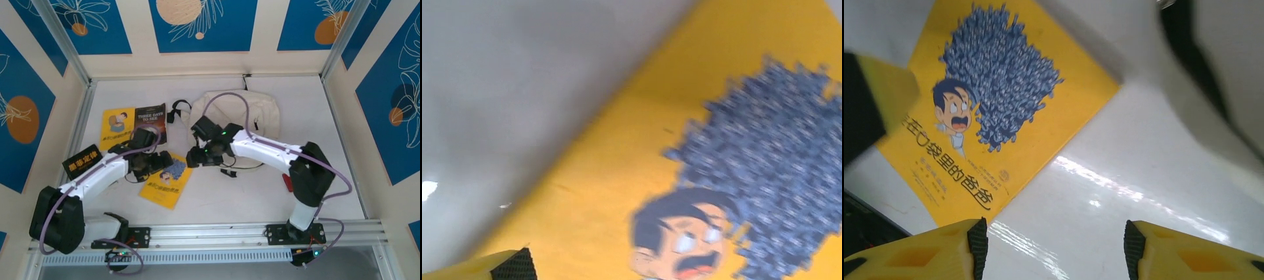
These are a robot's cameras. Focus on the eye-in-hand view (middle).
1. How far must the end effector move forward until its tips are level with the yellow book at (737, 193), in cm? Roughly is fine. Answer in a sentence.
Ignoring sideways offset, the yellow book at (737, 193) is ahead of the fingertips along the approach axis by 5 cm.
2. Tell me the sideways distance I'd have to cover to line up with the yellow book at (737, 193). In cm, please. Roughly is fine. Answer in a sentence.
Laterally, the yellow book at (737, 193) lies away from the gripper tips by 2 cm to the right.
